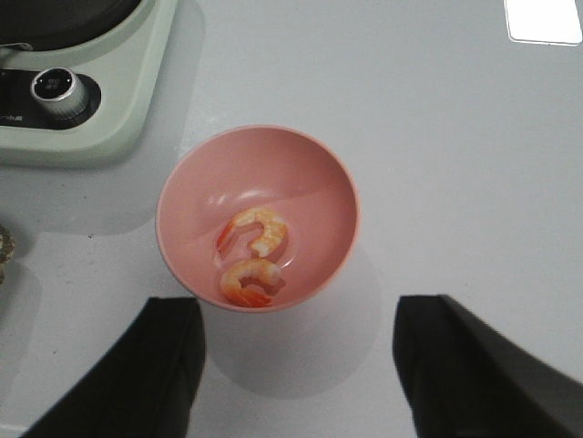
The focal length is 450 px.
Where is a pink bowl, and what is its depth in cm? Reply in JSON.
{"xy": [274, 168], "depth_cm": 34.6}
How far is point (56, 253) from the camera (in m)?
0.350
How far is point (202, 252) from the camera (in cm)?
33.0
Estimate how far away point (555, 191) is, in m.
0.368
